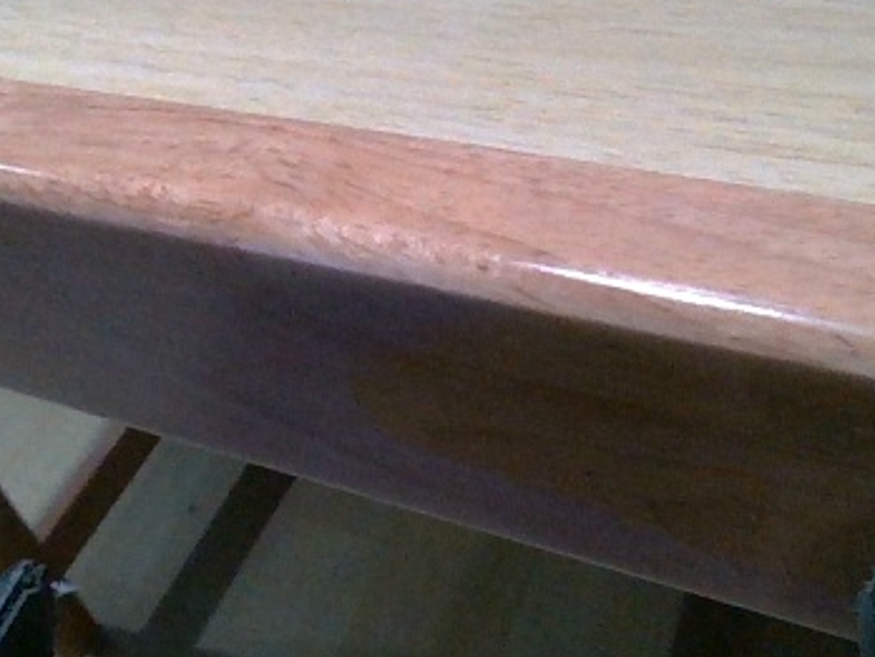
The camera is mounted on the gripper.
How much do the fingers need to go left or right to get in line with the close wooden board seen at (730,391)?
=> Something like 0.025 m right.
